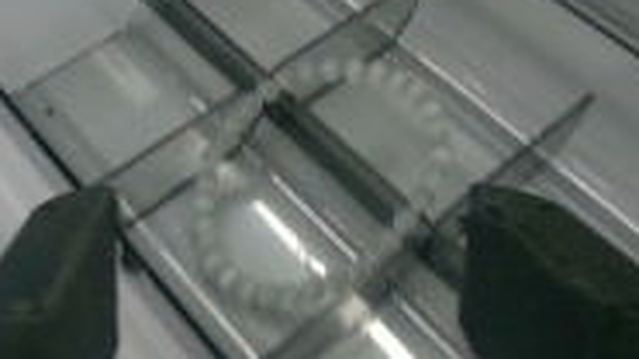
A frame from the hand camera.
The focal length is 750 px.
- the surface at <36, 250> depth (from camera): 81 mm
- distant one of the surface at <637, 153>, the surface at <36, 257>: the surface at <637, 153>
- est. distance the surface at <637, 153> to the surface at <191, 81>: 123 mm
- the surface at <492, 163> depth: 212 mm
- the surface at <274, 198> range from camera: 201 mm
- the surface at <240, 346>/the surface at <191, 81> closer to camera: the surface at <240, 346>
